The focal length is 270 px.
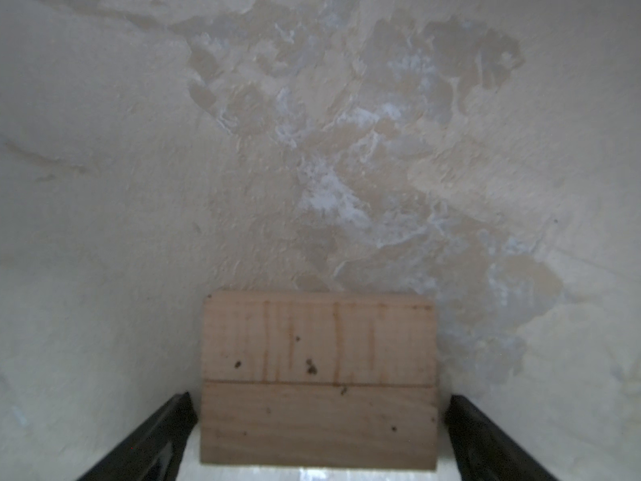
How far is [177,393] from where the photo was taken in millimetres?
101

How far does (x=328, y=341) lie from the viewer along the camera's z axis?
87 millimetres

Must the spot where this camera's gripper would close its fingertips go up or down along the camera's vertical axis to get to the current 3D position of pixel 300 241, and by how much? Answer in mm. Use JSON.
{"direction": "up", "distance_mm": 48}

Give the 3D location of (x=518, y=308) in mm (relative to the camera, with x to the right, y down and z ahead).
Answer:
(73, 23, 101)

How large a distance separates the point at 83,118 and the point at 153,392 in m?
0.102

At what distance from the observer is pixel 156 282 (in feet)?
0.334

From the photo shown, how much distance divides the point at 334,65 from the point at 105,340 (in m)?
0.131

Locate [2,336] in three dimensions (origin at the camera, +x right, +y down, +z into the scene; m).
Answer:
(-0.121, 0.034, 0.102)

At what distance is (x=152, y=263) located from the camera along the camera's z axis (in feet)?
0.334

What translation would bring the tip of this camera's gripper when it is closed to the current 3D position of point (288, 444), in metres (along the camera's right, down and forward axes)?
(-0.009, 0.012, -0.009)

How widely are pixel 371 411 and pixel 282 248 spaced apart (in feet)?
0.192

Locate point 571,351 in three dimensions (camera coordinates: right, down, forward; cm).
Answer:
(9.2, 3.8, 10.1)

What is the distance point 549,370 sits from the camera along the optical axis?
3.96 inches

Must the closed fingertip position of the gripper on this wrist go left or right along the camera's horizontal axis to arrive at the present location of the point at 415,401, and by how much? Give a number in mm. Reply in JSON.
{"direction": "right", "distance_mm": 31}

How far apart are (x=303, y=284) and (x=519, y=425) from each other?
0.303 ft

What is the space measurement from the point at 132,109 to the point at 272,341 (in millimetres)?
98

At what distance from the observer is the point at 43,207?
0.103m

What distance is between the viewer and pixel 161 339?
0.102 meters

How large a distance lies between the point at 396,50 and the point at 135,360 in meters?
0.148

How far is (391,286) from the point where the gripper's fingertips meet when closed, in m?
0.043

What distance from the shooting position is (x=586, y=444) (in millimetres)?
100

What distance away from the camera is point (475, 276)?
0.101 metres
